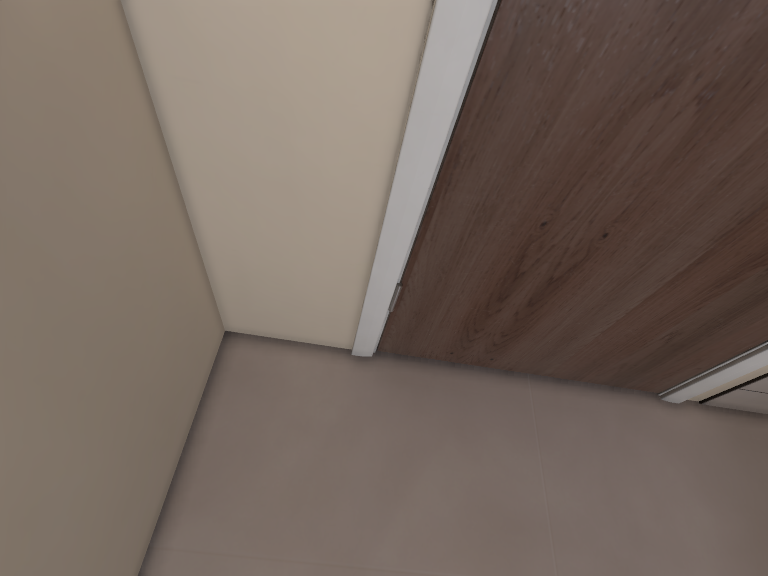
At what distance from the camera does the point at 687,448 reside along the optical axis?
38.08 inches

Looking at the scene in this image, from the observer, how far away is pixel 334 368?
930 mm

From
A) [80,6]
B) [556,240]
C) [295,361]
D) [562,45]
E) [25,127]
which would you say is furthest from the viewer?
[295,361]

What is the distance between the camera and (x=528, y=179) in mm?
527

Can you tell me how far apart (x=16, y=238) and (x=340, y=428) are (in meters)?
0.667

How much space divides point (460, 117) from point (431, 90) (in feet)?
0.184

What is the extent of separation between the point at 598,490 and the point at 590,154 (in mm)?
749

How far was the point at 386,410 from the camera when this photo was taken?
2.933ft

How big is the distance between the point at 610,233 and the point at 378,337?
19.91 inches

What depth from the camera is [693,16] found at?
36.7 cm

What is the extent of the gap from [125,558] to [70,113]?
631 millimetres

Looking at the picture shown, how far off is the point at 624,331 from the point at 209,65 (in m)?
0.839

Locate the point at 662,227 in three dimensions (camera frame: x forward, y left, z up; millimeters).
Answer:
(576, -401, 87)

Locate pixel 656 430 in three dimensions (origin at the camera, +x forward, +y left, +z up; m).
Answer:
(0.980, -0.668, -0.350)

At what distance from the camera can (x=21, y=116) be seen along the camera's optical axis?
303 mm

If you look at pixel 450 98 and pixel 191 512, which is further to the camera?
pixel 191 512

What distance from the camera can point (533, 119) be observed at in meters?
0.459

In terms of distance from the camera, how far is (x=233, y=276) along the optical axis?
2.480 ft

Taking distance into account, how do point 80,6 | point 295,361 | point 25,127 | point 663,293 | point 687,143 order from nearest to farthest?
point 25,127, point 80,6, point 687,143, point 663,293, point 295,361

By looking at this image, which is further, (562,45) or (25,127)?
(562,45)

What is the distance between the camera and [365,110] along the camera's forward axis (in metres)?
0.464

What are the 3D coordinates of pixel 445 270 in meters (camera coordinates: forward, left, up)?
(0.694, -0.107, 0.030)

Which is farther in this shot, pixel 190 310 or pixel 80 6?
pixel 190 310
